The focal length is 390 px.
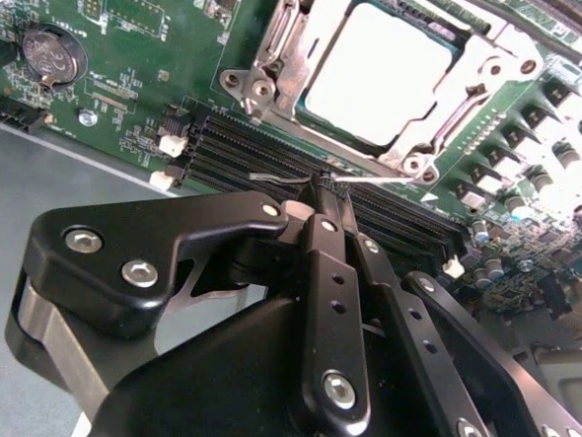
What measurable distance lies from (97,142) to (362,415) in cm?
17.2

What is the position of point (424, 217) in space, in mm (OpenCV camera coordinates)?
(65, 0, 187)

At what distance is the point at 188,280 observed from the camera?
0.321 feet

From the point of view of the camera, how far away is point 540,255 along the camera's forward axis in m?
0.201

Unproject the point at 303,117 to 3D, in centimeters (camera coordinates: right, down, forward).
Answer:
(0.5, -4.0, 15.7)

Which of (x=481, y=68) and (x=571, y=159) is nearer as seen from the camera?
(x=481, y=68)

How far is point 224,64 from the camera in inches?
5.92

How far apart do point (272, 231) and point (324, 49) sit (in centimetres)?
7.0

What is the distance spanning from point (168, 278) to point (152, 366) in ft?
0.058

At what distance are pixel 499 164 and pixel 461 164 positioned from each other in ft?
0.051

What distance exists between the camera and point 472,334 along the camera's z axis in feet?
0.330

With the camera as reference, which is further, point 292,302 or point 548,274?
point 548,274

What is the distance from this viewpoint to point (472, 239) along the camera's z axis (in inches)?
7.41

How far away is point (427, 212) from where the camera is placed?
188mm

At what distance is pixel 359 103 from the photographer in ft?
0.478

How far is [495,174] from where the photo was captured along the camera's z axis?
0.165 m

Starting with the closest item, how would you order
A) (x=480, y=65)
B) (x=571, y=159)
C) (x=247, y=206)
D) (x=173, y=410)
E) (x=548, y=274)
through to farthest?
(x=173, y=410) → (x=247, y=206) → (x=480, y=65) → (x=571, y=159) → (x=548, y=274)

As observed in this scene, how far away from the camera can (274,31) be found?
0.134 metres

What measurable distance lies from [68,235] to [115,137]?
12.0 centimetres

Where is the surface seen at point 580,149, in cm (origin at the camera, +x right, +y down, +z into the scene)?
(11.8, -2.8, 15.6)

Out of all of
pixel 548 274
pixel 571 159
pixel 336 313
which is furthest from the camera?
pixel 548 274

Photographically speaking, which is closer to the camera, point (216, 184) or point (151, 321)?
point (151, 321)
